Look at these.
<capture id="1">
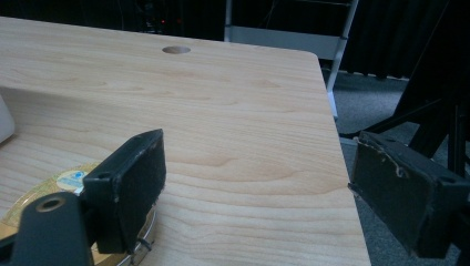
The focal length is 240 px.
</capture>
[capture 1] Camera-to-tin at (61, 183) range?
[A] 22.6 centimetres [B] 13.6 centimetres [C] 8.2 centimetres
[B] 13.6 centimetres
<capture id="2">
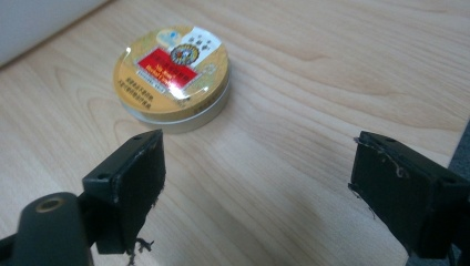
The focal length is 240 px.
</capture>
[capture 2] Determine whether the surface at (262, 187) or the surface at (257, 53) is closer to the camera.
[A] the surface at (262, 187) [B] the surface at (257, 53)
[A] the surface at (262, 187)
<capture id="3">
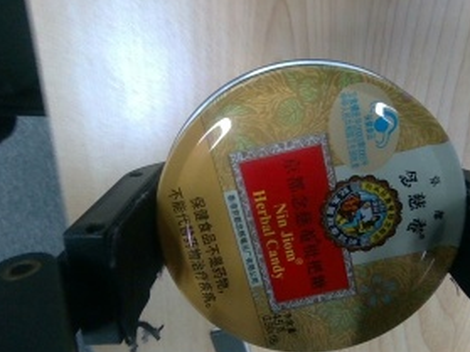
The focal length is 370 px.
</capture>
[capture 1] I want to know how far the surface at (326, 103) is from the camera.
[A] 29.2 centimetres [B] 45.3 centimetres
[A] 29.2 centimetres
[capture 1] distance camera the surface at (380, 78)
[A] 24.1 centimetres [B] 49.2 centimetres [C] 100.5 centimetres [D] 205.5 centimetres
[D] 205.5 centimetres
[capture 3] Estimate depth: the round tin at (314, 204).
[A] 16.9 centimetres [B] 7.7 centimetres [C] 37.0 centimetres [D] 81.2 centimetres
[B] 7.7 centimetres
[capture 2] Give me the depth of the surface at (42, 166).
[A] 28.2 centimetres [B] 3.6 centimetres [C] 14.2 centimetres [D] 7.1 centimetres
[C] 14.2 centimetres
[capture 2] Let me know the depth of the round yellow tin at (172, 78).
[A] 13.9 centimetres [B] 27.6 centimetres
[A] 13.9 centimetres
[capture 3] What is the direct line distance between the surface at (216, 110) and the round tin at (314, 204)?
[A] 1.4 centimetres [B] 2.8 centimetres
[B] 2.8 centimetres
